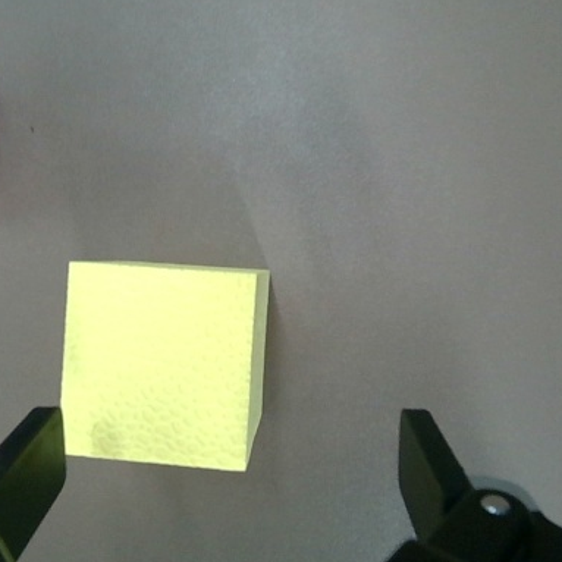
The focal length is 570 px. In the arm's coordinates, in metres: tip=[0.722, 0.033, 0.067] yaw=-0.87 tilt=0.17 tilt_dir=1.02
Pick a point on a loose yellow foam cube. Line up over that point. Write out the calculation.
Loose yellow foam cube: pixel (165, 363)
Where the gripper would land: (236, 430)
Offset right in the image ≈ -0.022 m
Offset up in the image ≈ 0.021 m
Image right, in the arm's axes = (cos(yaw), sin(yaw)) = (cos(-0.87), sin(-0.87)) = (0.645, -0.764)
Image up, in the arm's axes = (-sin(yaw), cos(yaw)) = (0.764, 0.645)
Move = offset right · image right + offset up · image up = -0.022 · (0.645, -0.764) + 0.021 · (0.764, 0.645) = (0.002, 0.030) m
Goal = tip + move = (0.722, 0.033) + (0.002, 0.030) = (0.724, 0.063) m
Length of the move = √(0.002² + 0.030²) = 0.030 m
Lined up already (within 0.02 m)? 0.030 ≥ 0.02, so no
